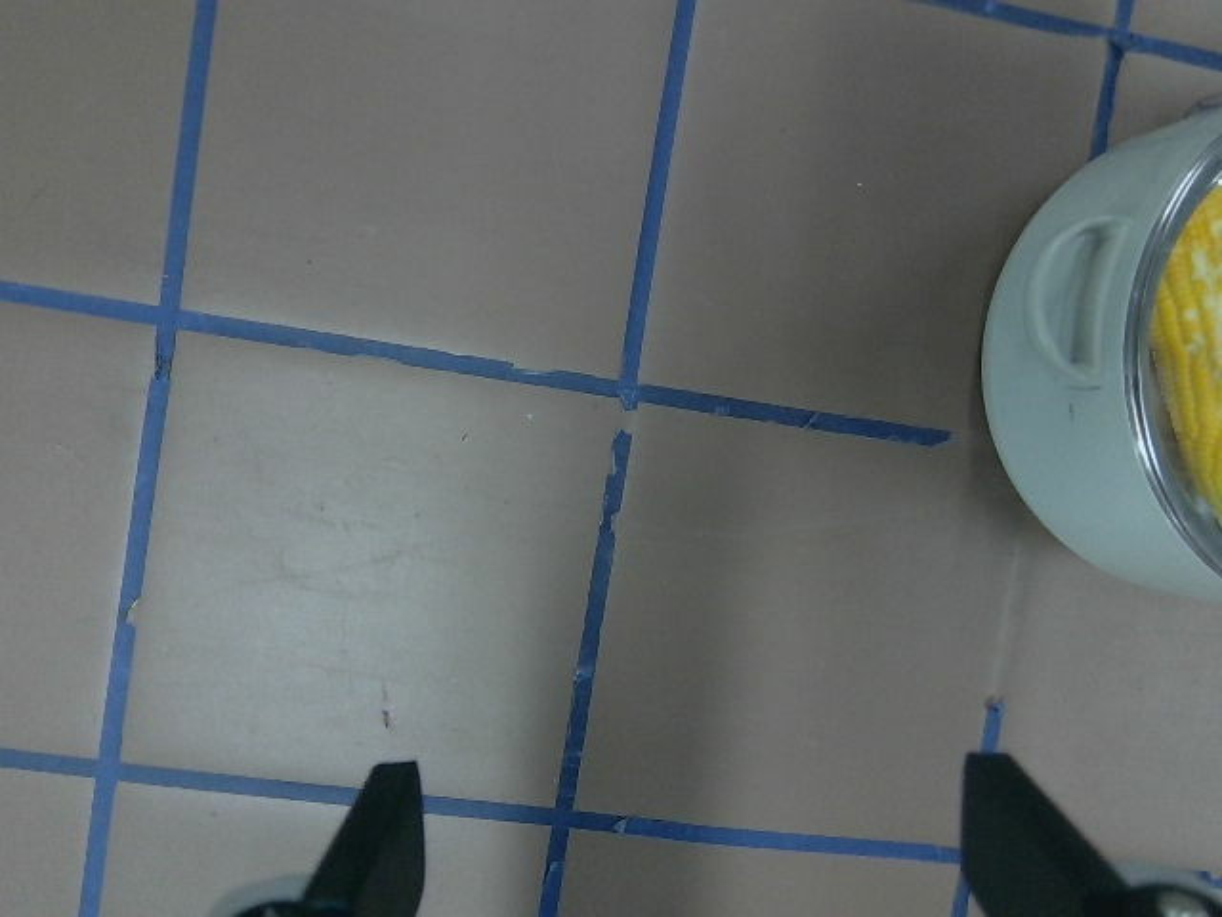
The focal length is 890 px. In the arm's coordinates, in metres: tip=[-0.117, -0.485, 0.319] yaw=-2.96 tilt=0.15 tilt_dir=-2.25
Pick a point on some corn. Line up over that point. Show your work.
Corn: at (1186, 335)
Spot straight below the gripper: (577, 560)
Error right in the picture ≈ 0.286 m
Error up in the picture ≈ 0.109 m
Picture right, in the arm's axes = (cos(yaw), sin(yaw)) = (cos(-2.96), sin(-2.96)) = (-0.984, -0.181)
Picture up, in the arm's axes = (-sin(yaw), cos(yaw)) = (0.181, -0.984)
Move = error right × picture right + error up × picture up = 0.286 × (-0.984, -0.181) + 0.109 × (0.181, -0.984) = (-0.262, -0.159) m
New position = tip + move = (-0.117, -0.485) + (-0.262, -0.159) = (-0.379, -0.644) m
Distance to move = √((-0.262)² + (-0.159)²) = 0.306 m
Lined up before moving (within 0.02 m)? 0.306 ≥ 0.02, so no
